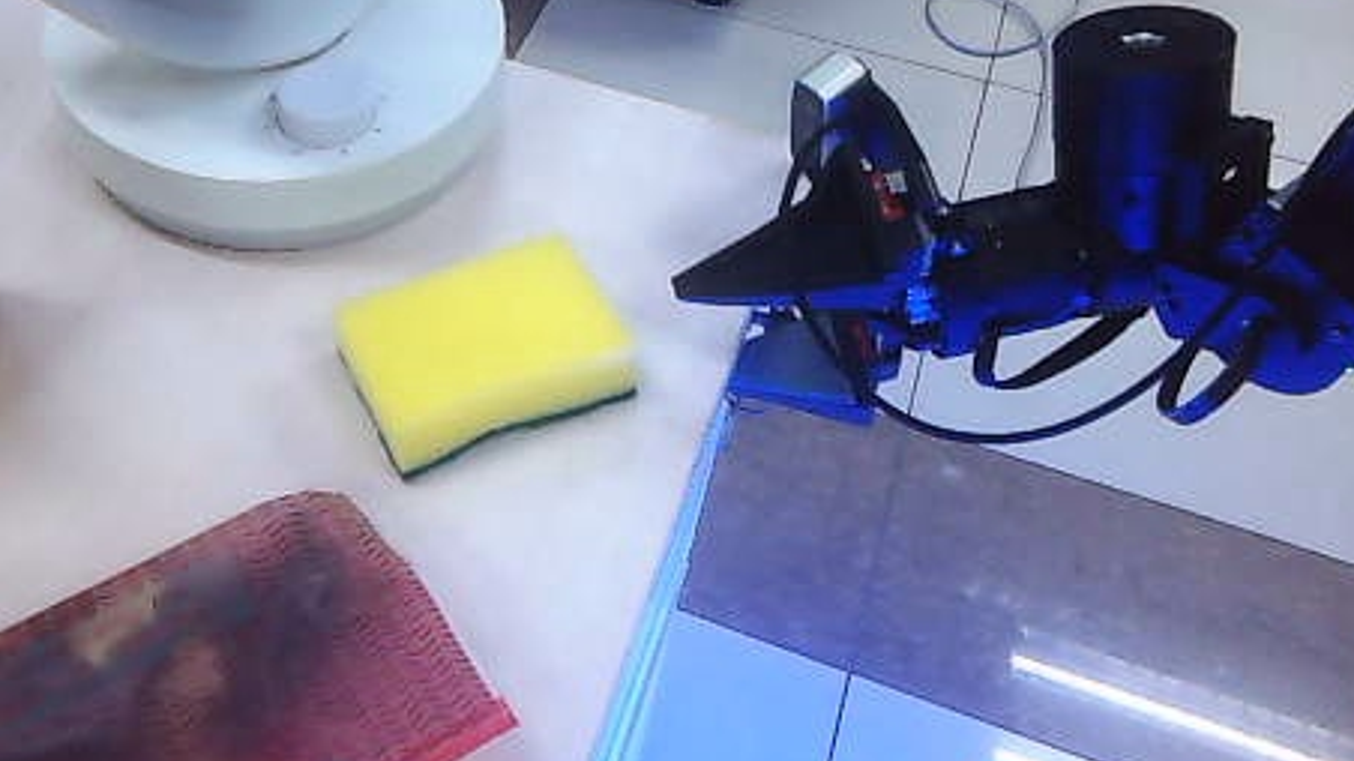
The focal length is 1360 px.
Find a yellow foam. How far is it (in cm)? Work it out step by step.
Pixel: (498, 340)
Edge pixels: (360, 394), (608, 304)
Apparent span = sqrt((608 - 360)**2 + (394 - 304)**2) = 264 px
Actual span ~ 10.3 cm
Depth = focal length * actual span / apparent span = 1360 * 10.3 / 264 = 53.1 cm
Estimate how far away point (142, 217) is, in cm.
59.1
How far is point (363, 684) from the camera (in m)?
0.43
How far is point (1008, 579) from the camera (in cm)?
134.2
